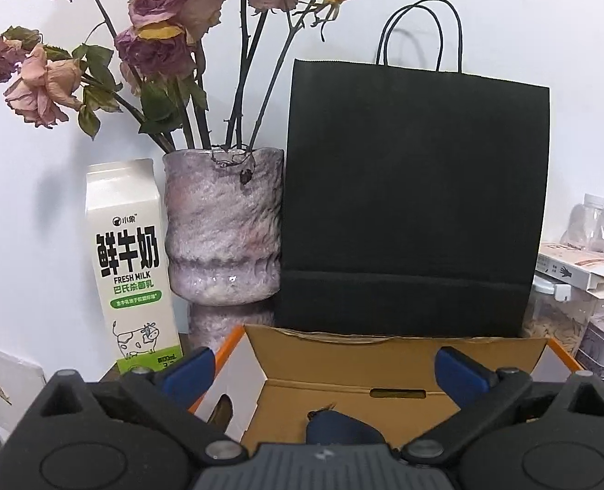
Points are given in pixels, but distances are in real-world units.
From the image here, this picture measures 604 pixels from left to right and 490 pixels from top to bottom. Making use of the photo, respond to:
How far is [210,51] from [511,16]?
1.324 ft

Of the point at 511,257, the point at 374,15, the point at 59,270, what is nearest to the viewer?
the point at 511,257

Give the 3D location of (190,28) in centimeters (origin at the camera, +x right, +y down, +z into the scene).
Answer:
(-8.2, -15.6, 20.3)

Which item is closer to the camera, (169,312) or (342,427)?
(342,427)

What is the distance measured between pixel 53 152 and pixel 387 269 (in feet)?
1.722

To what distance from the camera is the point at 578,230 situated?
369 millimetres

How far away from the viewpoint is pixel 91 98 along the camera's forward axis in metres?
0.245

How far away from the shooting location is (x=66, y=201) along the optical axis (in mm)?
450

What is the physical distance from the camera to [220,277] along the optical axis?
0.313m

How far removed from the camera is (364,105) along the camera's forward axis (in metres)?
0.286

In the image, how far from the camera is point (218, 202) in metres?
0.297

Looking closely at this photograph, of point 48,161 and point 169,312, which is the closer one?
point 169,312

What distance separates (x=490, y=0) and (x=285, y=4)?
31.7 centimetres

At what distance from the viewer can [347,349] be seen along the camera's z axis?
320 mm

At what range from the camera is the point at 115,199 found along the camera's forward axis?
273mm

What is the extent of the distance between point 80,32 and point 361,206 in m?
0.519

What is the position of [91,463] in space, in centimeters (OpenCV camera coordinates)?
(-4.0, 4.0, 4.6)

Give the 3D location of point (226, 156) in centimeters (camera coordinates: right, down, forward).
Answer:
(-6.6, -7.7, 28.9)

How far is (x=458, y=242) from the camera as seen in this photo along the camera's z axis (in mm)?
296

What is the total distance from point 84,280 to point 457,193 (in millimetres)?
539

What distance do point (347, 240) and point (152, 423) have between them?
0.260 metres

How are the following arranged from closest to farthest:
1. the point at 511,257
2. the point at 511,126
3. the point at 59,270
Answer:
the point at 511,126 → the point at 511,257 → the point at 59,270
